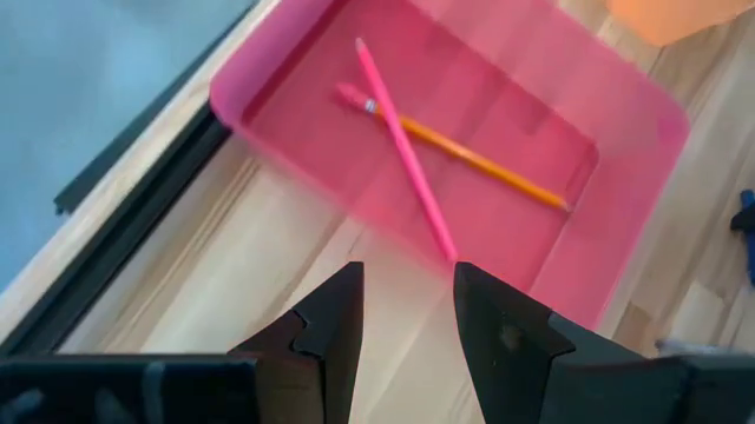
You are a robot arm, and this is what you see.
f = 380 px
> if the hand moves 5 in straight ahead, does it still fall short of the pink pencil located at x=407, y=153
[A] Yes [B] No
[A]
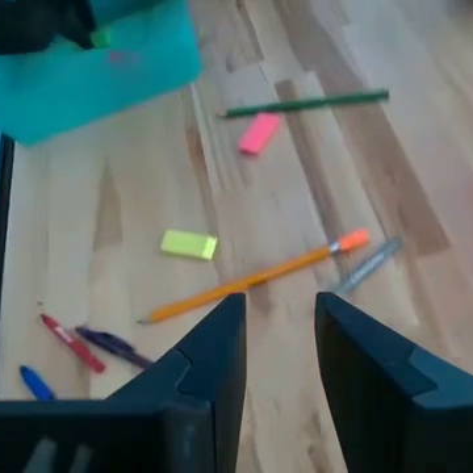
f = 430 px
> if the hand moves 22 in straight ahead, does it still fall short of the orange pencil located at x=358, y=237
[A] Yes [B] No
[B]
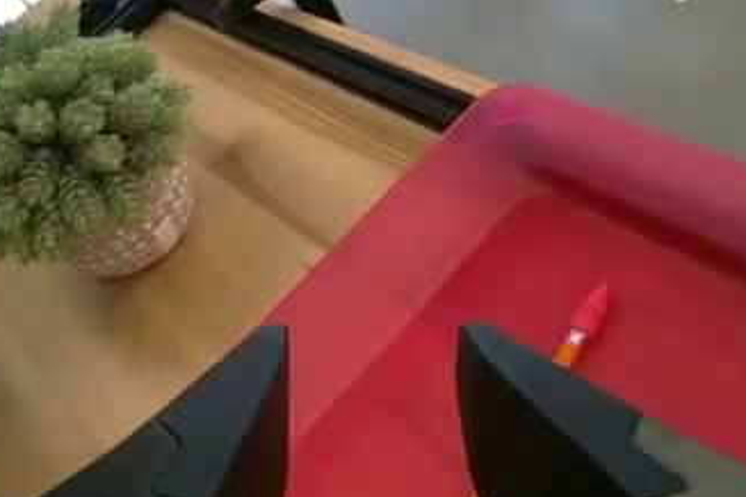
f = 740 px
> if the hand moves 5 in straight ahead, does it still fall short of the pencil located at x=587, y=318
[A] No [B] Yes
[B]
